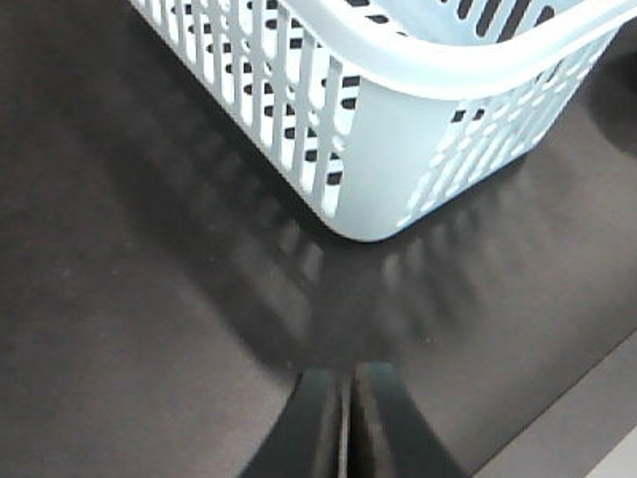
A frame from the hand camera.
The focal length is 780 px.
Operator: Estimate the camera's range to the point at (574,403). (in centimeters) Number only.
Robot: 35.2
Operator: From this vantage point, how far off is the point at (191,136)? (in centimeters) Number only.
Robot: 41.3
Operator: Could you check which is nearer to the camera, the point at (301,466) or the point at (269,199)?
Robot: point at (301,466)
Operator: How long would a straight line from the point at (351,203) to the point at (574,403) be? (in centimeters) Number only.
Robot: 13.5
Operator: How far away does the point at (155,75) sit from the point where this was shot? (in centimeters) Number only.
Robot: 43.2
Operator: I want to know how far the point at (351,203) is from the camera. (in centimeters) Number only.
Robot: 35.7
